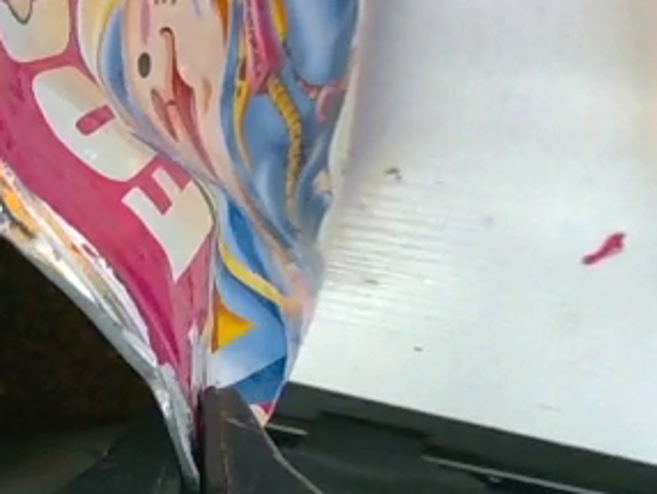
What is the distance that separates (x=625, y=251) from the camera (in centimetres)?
39.8

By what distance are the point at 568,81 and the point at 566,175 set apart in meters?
0.039

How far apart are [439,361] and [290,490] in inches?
13.02

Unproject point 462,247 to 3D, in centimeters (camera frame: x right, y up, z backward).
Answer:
(5.7, 0.0, -40.5)

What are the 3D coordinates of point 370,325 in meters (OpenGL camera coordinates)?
(0.018, -0.036, -0.419)

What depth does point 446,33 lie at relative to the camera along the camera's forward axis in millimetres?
384

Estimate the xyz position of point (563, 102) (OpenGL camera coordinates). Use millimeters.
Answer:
(95, 59, -386)

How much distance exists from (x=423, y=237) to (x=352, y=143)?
5.2cm

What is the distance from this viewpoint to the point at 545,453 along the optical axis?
426mm

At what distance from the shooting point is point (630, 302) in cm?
40.3

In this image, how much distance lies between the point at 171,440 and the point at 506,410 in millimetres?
332

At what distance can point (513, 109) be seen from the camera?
389 millimetres

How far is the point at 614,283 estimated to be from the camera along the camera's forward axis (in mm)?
402

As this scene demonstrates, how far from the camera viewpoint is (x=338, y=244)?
411 millimetres

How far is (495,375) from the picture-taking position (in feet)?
1.372

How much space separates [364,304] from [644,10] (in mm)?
165

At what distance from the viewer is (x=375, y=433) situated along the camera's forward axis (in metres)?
0.434

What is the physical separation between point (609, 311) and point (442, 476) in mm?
109
